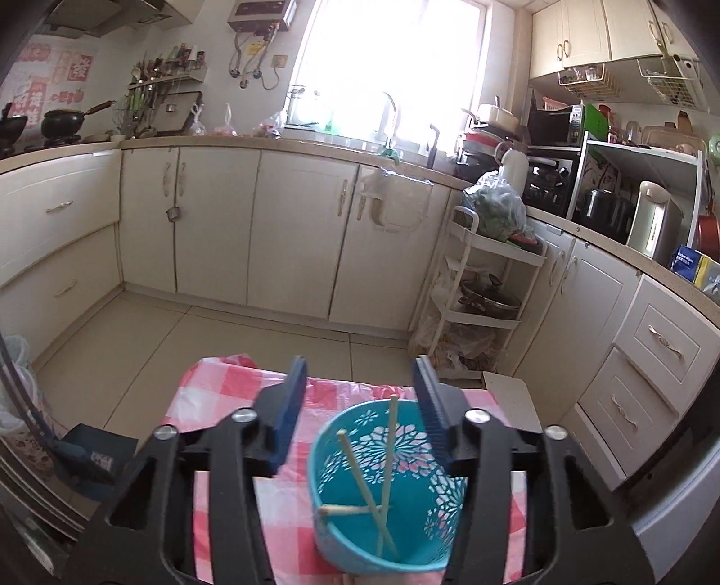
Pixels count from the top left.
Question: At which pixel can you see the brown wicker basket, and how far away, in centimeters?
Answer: no brown wicker basket visible

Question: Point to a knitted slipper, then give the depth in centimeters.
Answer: not in view

